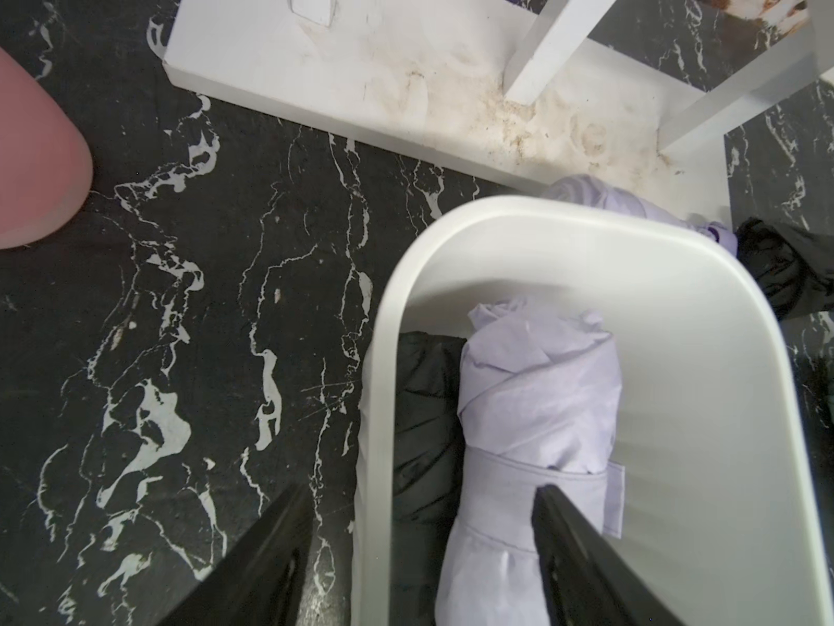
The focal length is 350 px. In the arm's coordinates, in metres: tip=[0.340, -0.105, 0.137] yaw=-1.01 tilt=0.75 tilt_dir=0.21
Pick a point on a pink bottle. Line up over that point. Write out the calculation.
Pink bottle: pixel (14, 159)
Where the gripper would land: (362, 442)
Offset right in the image ≈ -0.157 m
Offset up in the image ≈ 0.116 m
Image right, in the arm's axes = (cos(yaw), sin(yaw)) = (cos(-1.01), sin(-1.01)) = (0.532, -0.847)
Image up, in the arm's axes = (-sin(yaw), cos(yaw)) = (0.847, 0.532)
Move = offset right * image right + offset up * image up = -0.157 * (0.532, -0.847) + 0.116 * (0.847, 0.532) = (0.015, 0.195) m
Goal = tip + move = (0.340, -0.105) + (0.015, 0.195) = (0.355, 0.090) m
Length of the move = sqrt(0.015^2 + 0.195^2) = 0.196 m
Lined up to begin with (within 0.02 m)? 0.196 >= 0.02, so no
